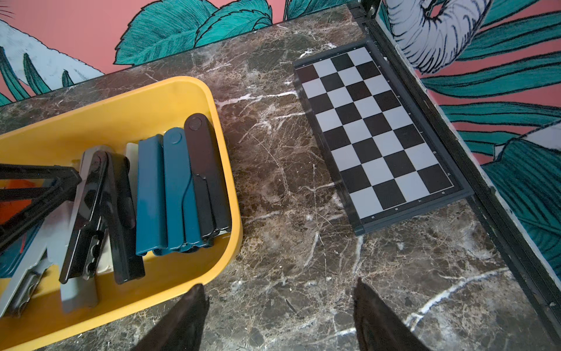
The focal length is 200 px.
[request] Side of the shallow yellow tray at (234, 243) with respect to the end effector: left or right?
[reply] Left
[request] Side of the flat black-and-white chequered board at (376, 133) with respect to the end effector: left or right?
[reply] Right
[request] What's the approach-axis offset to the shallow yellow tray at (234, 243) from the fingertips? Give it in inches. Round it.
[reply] ~3 in
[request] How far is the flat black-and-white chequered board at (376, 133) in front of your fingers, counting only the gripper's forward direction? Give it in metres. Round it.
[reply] ~0.19 m
